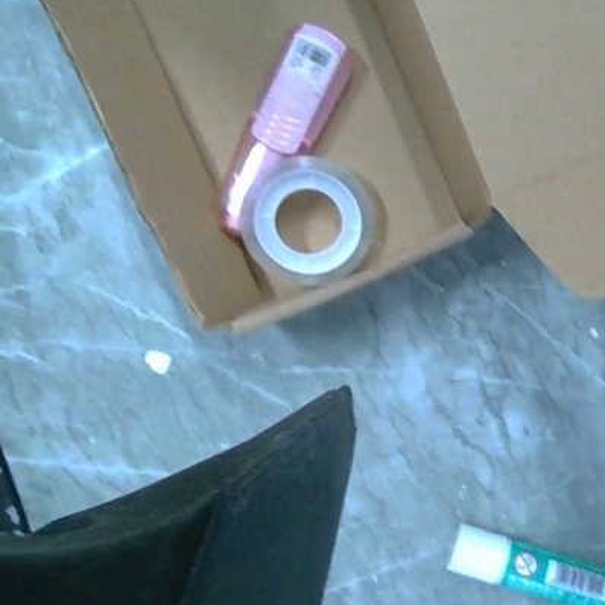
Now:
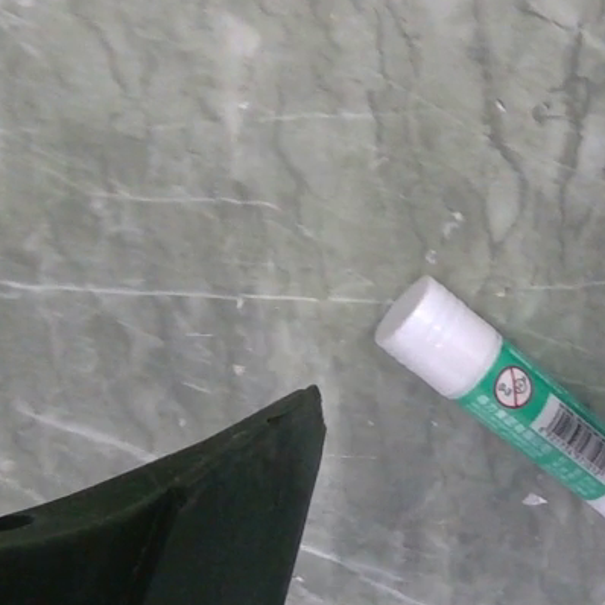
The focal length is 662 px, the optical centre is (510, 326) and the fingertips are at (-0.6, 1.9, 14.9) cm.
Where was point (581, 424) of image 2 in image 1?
[575, 570]
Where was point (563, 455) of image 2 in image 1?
[572, 592]
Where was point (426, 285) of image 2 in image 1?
[460, 528]
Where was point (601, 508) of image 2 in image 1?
out of view
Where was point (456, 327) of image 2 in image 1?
[485, 544]
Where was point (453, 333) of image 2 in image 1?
[484, 548]
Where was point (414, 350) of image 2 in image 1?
[466, 564]
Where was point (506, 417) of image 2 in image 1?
[529, 582]
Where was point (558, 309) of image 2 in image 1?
[539, 511]
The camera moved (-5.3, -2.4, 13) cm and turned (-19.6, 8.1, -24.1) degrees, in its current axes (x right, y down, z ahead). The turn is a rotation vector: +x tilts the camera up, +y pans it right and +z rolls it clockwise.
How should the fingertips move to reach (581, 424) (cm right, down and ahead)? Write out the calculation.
In image 1: (575, 570)
Lens distortion: small
With the camera's turn undone = (575, 570) rotated by (19.6, -8.1, 24.1) degrees = (428, 326)
Disparity in x = 428 - 581 = -153 px
Pixels from centre = 428 - 510 = -82 px
Depth = (focal length · move right - pixels from centre · move ahead) / disparity = (662 · (-5.3) - (-82) · 13) / (-153) = (-3508.6 - (-1066)) / (-153) = -2442.6 / (-153) = 16.0 cm
Right of the camera = (x - centre x) · depth / focal length = (581 - 510) · 16.0 / 662 = 1.7 cm
Down from the camera = (y - centre y) · depth / focal length = (424 - 326) · 16.0 / 662 = 2.4 cm
From the fingertips = (right, down, depth) - fingertips = (1.7, 2.4, 16.0) - (-0.6, 1.9, 14.9) = (2.3, 0.5, 1.1) cm
Between the fingers? maybe
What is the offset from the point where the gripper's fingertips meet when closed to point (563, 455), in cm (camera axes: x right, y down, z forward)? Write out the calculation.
In image 1: (572, 592)
Lens distortion: small
With the camera's turn undone = (572, 592) rotated by (19.6, -8.1, 24.1) degrees = (418, 342)
Disparity in x = 418 - 563 = -145 px
Pixels from centre = 418 - 510 = -92 px
Depth = (focal length · move right - pixels from centre · move ahead) / disparity = (662 · (-5.3) - (-92) · 13) / (-145) = (-3508.6 - (-1196)) / (-145) = -2312.6 / (-145) = 15.9 cm
Right of the camera = (x - centre x) · depth / focal length = (563 - 510) · 15.9 / 662 = 1.3 cm
Down from the camera = (y - centre y) · depth / focal length = (455 - 326) · 15.9 / 662 = 3.1 cm
From the fingertips = (right, down, depth) - fingertips = (1.3, 3.1, 15.9) - (-0.6, 1.9, 14.9) = (1.9, 1.2, 1.0) cm
Between the fingers? maybe
